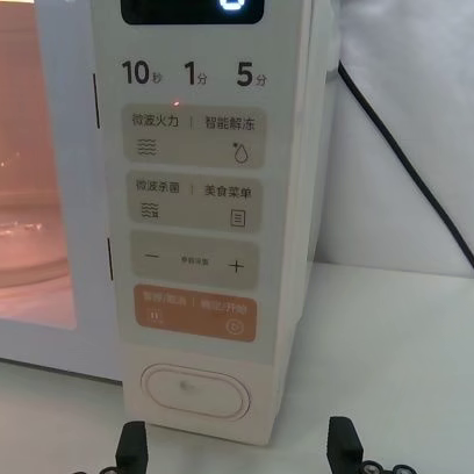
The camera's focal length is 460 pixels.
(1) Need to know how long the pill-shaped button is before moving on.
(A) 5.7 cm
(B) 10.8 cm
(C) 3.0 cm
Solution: A
